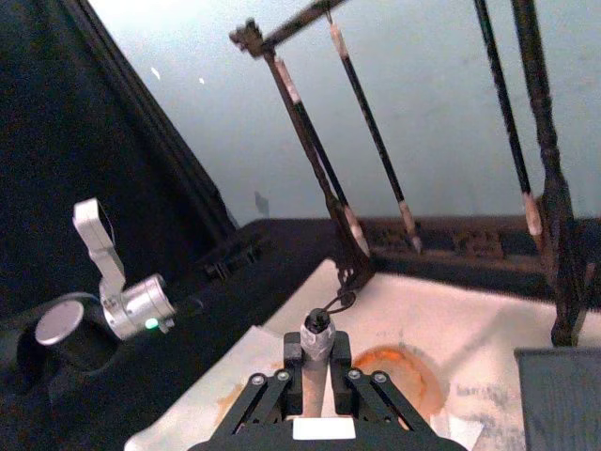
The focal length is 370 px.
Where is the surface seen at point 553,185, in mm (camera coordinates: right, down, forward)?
(197, -31, 283)

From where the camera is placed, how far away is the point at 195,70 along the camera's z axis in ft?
2.664

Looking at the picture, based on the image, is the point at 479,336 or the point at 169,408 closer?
the point at 479,336

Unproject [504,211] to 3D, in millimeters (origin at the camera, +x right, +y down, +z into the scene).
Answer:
(289, -20, 515)

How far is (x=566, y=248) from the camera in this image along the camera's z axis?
0.983 feet

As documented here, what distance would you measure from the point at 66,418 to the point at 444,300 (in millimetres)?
635

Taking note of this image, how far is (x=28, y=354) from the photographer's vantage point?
441 mm

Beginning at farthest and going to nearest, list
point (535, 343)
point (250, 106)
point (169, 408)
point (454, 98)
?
point (250, 106)
point (169, 408)
point (454, 98)
point (535, 343)

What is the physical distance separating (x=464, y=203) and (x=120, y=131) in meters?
0.857

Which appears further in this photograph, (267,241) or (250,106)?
(250,106)

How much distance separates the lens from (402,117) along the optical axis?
537 millimetres

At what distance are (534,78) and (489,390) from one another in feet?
0.824

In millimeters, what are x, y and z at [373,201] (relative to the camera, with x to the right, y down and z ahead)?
(138, -45, 682)

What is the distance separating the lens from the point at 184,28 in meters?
0.751

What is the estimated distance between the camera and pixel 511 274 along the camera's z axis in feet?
1.346

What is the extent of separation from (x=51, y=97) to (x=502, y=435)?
1.062 metres

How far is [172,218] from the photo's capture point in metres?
1.048

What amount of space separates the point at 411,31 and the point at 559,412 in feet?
1.384

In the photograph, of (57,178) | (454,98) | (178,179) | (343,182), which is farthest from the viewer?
(178,179)

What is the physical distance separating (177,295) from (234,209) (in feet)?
2.133

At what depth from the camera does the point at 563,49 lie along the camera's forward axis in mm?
365

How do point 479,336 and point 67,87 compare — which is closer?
point 479,336

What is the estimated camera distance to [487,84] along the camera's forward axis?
431 millimetres
